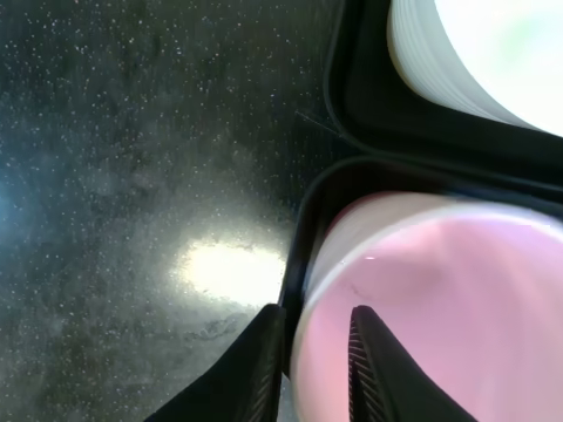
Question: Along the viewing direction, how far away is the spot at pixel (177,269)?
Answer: Approx. 174 millimeters

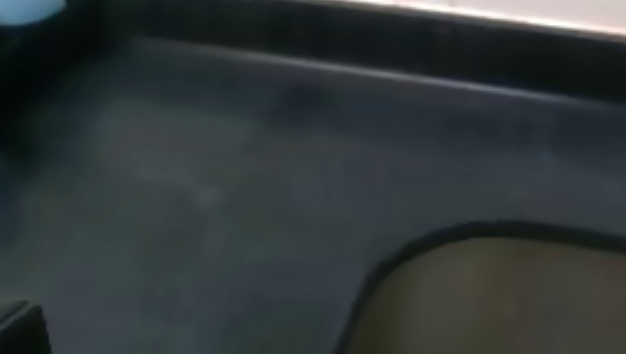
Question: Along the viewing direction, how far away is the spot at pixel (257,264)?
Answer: Approx. 354 millimeters

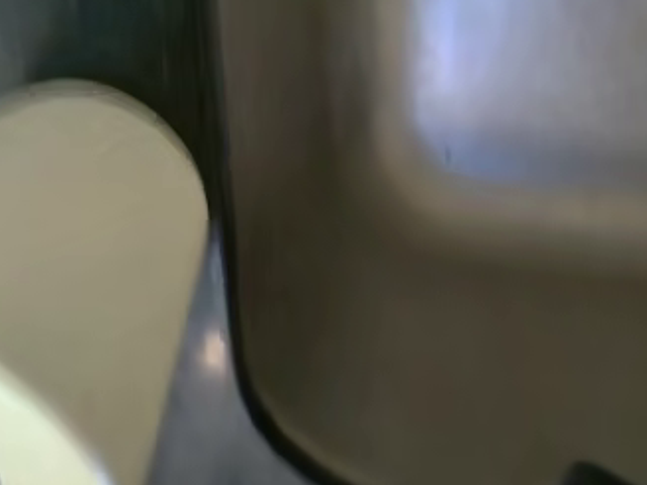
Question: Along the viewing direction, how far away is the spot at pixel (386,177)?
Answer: Approx. 160 millimeters

